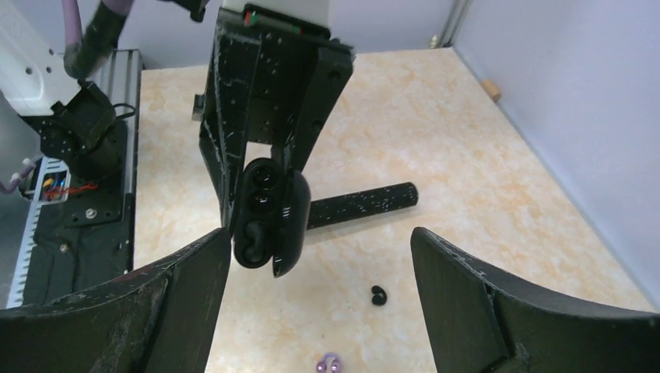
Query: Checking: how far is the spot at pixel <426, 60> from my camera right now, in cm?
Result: The spot at pixel <426, 60> sits about 78.5 cm away.
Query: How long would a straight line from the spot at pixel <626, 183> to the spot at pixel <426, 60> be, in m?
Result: The distance is about 0.460 m.
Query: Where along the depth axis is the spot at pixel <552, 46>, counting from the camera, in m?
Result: 0.608 m or so.
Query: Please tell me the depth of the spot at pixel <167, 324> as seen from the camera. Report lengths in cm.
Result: The spot at pixel <167, 324> sits about 8.8 cm away.
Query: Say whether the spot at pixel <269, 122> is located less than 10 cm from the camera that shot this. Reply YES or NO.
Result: NO.
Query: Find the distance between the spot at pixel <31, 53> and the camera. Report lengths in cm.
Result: Roughly 34.9 cm from the viewpoint.
